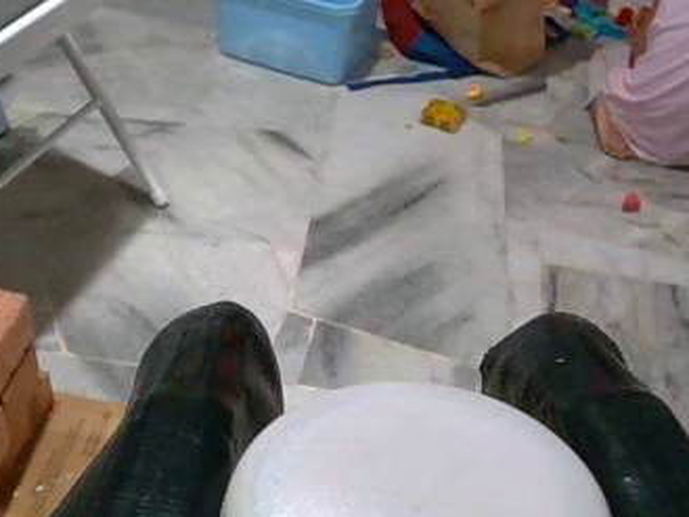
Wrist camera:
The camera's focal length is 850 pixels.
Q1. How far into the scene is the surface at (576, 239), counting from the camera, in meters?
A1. 1.384 m from the camera.

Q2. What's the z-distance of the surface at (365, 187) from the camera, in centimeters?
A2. Approximately 142.7 cm.

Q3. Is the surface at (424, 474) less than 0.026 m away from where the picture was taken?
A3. No.

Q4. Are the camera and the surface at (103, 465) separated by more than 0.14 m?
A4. No.

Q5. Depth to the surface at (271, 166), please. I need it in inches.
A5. It's about 56.8 in away.

